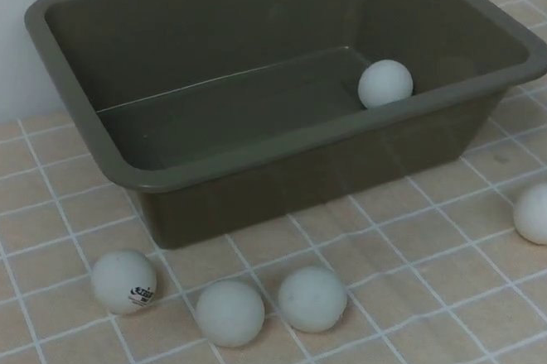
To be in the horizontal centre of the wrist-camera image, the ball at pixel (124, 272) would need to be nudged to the right.
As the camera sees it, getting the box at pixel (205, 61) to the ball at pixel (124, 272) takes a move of 5.2 centimeters left, 17.4 centimeters down and 16.9 centimeters back.
